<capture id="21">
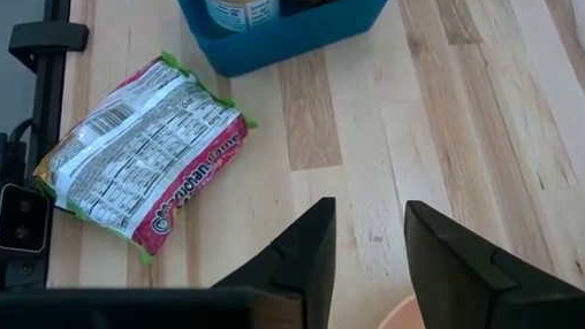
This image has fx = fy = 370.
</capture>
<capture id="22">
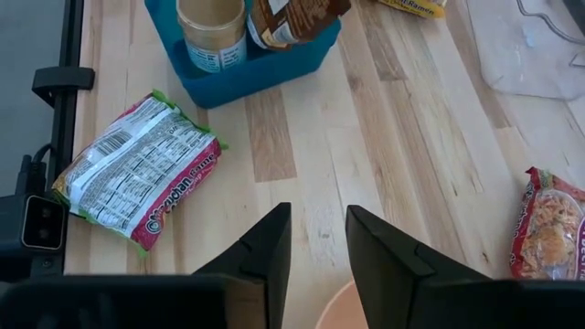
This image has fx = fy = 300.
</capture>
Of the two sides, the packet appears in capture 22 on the left.
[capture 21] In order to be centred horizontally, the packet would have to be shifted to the right.
